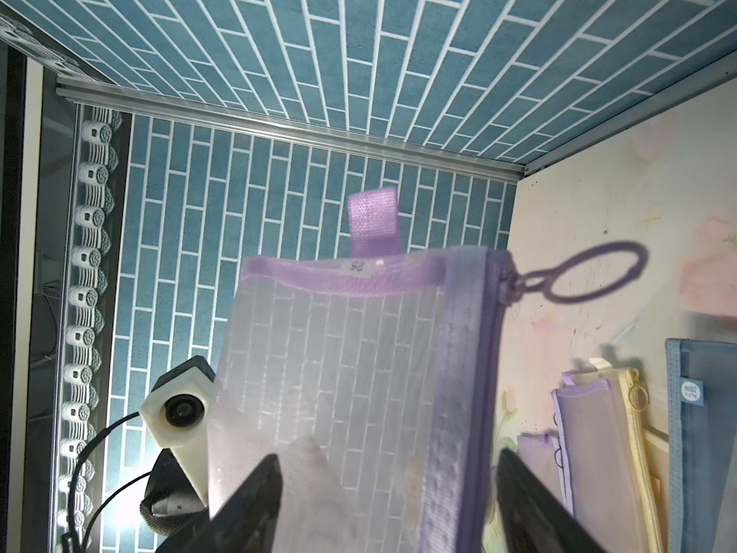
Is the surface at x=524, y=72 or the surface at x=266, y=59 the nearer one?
surface at x=524, y=72
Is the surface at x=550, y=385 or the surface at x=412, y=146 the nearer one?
surface at x=550, y=385
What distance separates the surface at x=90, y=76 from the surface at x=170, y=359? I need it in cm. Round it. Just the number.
51
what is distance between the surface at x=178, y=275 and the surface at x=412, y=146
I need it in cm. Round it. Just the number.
55
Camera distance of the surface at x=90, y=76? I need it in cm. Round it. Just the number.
58
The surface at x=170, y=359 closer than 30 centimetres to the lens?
No.
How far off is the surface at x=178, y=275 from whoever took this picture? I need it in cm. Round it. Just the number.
67
